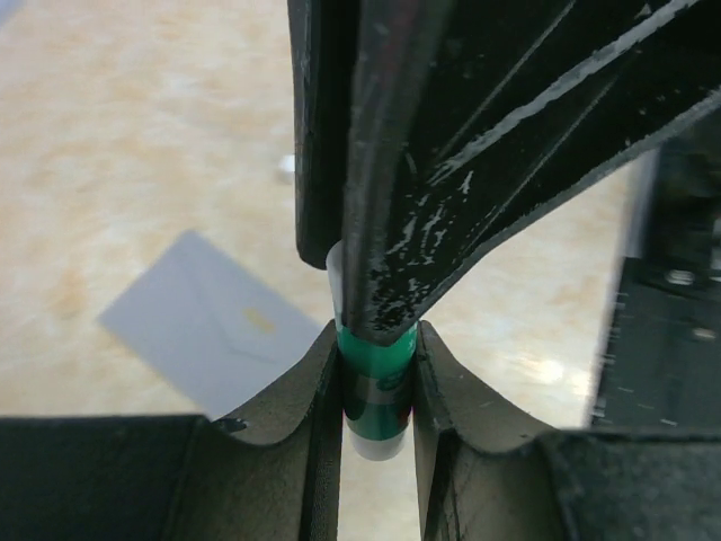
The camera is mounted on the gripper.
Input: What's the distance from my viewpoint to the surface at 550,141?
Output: The distance between the lens and the surface at 550,141 is 0.081 m.
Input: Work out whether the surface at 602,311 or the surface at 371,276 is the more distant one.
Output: Of the surface at 602,311 and the surface at 371,276, the one farther from the camera is the surface at 602,311.
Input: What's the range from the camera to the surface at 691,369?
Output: From the lens, the surface at 691,369 is about 0.400 m away.
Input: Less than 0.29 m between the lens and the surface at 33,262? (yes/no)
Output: No.
